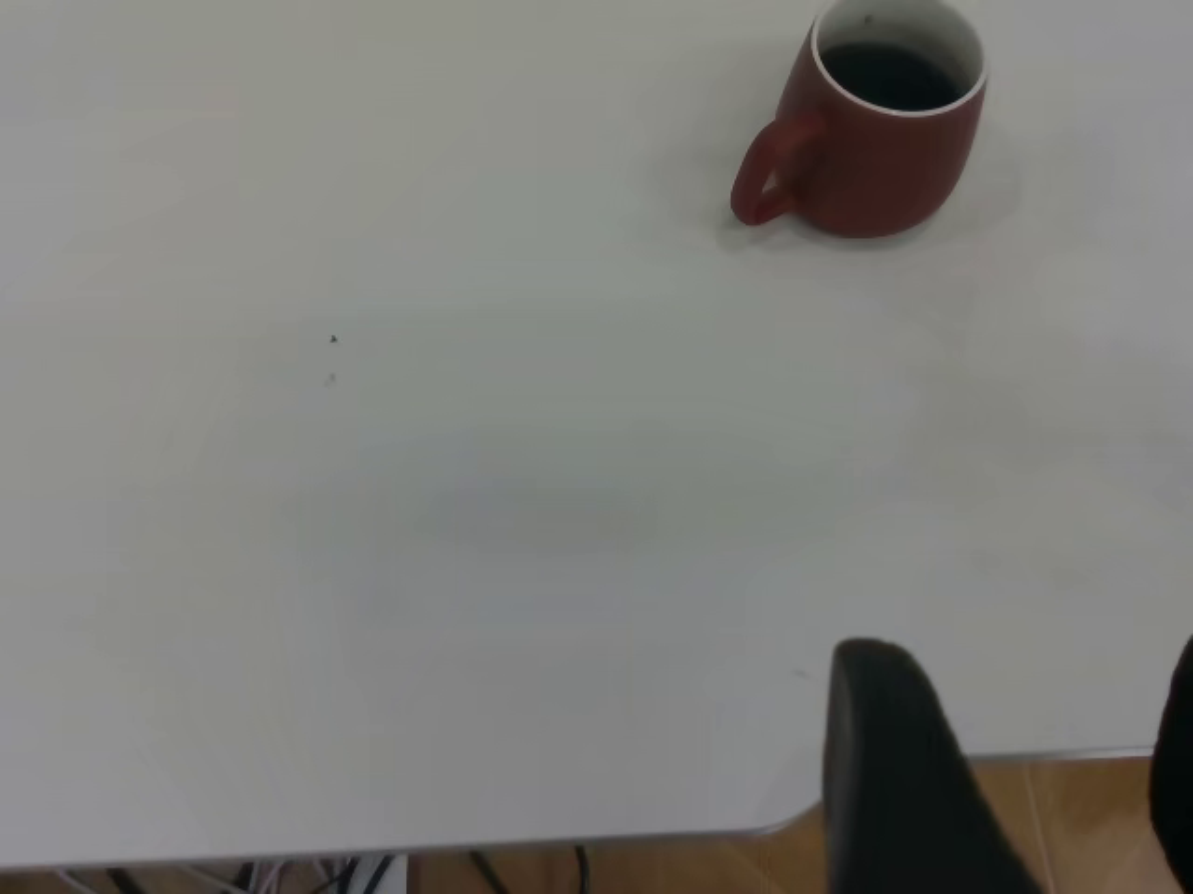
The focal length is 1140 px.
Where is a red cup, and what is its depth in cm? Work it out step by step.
Position in the image: (873, 151)
Opposite edges: (788, 84), (962, 172)
Apparent size = √((962 − 788)² + (172 − 84)²) = 195 px
True size ≈ 9.5 cm
Distance = focal length × true size / apparent size = 1140 × 9.5 / 195 = 55.5 cm
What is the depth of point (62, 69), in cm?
63.0
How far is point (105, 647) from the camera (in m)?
0.489
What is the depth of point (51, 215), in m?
0.587
